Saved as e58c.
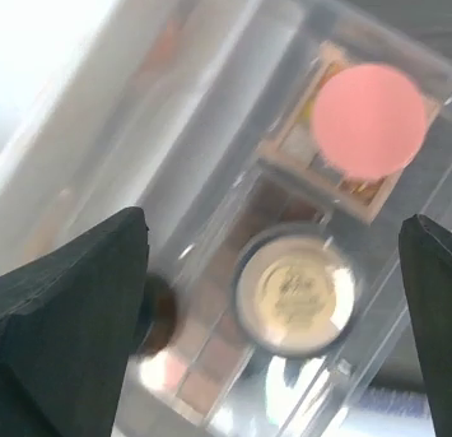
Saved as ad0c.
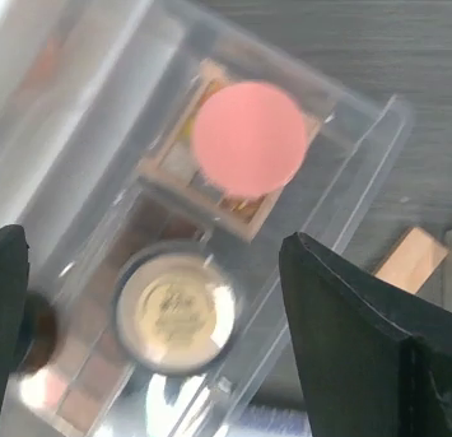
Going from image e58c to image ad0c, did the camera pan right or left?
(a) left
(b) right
(b)

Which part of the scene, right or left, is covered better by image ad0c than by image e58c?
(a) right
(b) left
(a)

